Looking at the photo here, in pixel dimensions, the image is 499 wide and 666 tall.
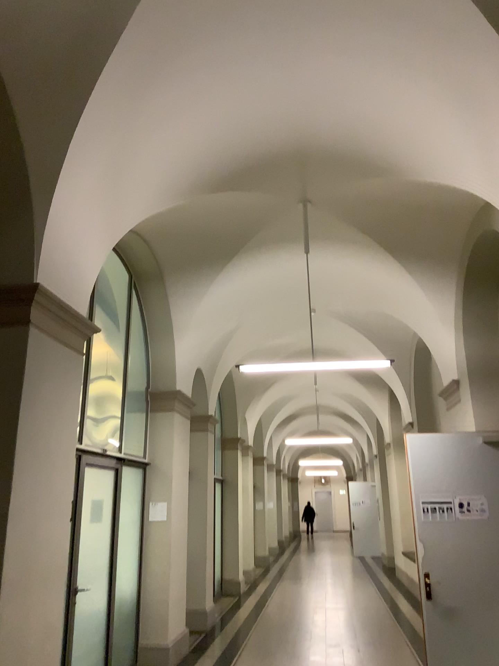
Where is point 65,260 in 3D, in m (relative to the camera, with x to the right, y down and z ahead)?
(-1.28, -0.46, 3.87)

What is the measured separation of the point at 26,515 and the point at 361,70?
3677 mm

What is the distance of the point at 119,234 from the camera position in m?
4.68

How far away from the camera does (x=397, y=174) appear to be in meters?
4.88

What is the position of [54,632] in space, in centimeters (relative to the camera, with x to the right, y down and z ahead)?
(-121, 192, 346)

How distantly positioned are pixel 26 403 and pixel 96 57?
2144mm

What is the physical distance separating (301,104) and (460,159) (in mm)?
1282

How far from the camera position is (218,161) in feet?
15.8

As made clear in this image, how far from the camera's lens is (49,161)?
3.54 metres

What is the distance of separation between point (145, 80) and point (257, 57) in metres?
0.80

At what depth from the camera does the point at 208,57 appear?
12.3 ft

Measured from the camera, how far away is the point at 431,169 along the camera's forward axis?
4508mm

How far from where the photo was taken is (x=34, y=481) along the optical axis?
351cm

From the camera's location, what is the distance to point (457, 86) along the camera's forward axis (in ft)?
11.9

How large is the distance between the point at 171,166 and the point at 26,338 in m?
1.94

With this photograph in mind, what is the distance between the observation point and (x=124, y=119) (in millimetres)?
3816

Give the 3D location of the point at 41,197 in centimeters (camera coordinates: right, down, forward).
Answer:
(-133, -82, 356)

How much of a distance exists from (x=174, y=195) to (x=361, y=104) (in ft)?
5.84
